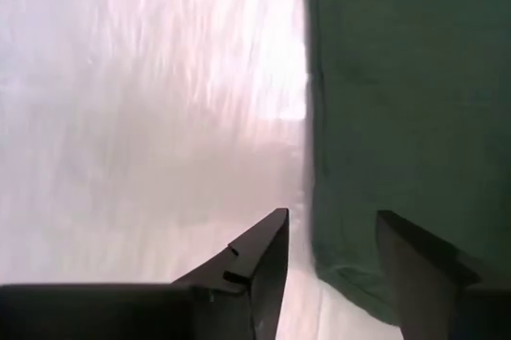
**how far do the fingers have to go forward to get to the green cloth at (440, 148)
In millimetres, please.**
about 80 millimetres

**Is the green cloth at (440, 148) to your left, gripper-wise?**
no

